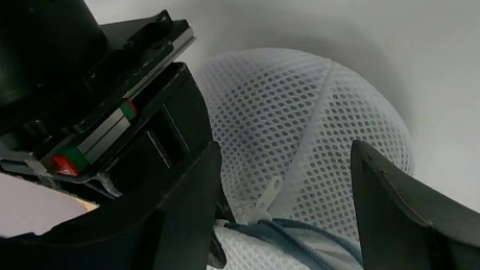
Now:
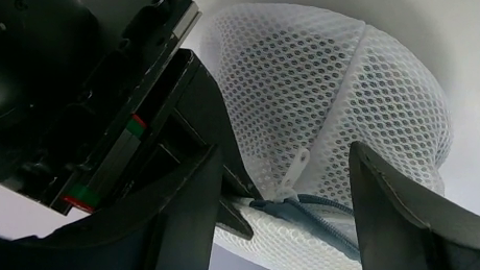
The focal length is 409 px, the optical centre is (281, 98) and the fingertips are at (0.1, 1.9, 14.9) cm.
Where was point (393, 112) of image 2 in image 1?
[358, 135]
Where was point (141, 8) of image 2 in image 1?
[145, 24]
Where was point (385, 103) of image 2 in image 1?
[351, 127]
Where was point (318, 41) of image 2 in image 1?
[293, 74]
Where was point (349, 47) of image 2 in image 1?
[319, 79]
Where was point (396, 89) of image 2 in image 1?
[359, 115]
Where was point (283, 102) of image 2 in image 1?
[259, 136]
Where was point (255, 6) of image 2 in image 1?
[239, 53]
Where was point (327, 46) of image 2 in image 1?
[300, 79]
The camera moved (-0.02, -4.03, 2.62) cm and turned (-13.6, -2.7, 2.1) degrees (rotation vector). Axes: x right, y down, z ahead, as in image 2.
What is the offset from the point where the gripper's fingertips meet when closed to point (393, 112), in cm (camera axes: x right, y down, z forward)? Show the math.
In image 1: (358, 135)
Lens distortion: small
With the camera's turn undone = (358, 135) rotated by (13.6, 2.7, -2.1) degrees = (378, 34)
Parallax in y = 34 - 112 = -78 px
Pixels from centre = 34 - 98 = -64 px
Depth = (focal length * move down - pixels from centre * move ahead) / parallax = (409 * (-4.03) - (-64) * 2.62) / (-78) = (-1648.27 - (-167.68)) / (-78) = -1480.59 / (-78) = 19.0 cm
Right of the camera = (x - centre x) * depth / focal length = (393 - 281) * 19.0 / 409 = 5.2 cm
Down from the camera = (y - centre y) * depth / focal length = (112 - 98) * 19.0 / 409 = 0.7 cm
From the fingertips = (right, down, depth) - fingertips = (5.2, 0.7, 19.0) - (0.1, 1.9, 14.9) = (5.1, -1.2, 4.1) cm
Between the fingers? no
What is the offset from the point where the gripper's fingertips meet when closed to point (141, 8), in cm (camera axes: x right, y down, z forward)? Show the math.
In image 1: (145, 24)
Lens distortion: small
With the camera's turn undone = (145, 24) rotated by (13.6, 2.7, -2.1) degrees = (152, -76)
Parallax in y = -76 - 8 = -84 px
Pixels from centre = -76 - 98 = -174 px
Depth = (focal length * move down - pixels from centre * move ahead) / parallax = (409 * (-4.03) - (-174) * 2.62) / (-84) = (-1648.27 - (-455.88)) / (-84) = -1192.39 / (-84) = 14.2 cm
Right of the camera = (x - centre x) * depth / focal length = (141 - 281) * 14.2 / 409 = -4.9 cm
Down from the camera = (y - centre y) * depth / focal length = (8 - 98) * 14.2 / 409 = -3.1 cm
From the fingertips = (right, down, depth) - fingertips = (-4.9, -3.1, 14.2) - (0.1, 1.9, 14.9) = (-5.0, -5.0, -0.7) cm
Between the fingers? no
